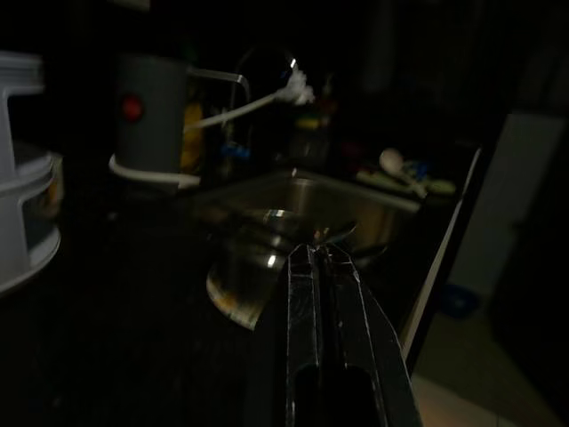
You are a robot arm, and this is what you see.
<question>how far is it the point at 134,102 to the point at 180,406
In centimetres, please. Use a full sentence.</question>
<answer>Between the point at 134,102 and the point at 180,406, the distance is 47.1 centimeters.</answer>
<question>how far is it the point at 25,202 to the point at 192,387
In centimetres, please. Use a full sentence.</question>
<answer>Between the point at 25,202 and the point at 192,387, the distance is 24.4 centimeters.</answer>
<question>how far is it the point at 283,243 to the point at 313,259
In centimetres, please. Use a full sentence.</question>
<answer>Between the point at 283,243 and the point at 313,259, the distance is 29.3 centimeters.</answer>
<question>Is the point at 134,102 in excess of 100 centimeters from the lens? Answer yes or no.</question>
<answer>No.</answer>
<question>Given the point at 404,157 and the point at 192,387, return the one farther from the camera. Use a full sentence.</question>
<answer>Comparing the point at 404,157 with the point at 192,387, the object at greater depth is the point at 404,157.</answer>
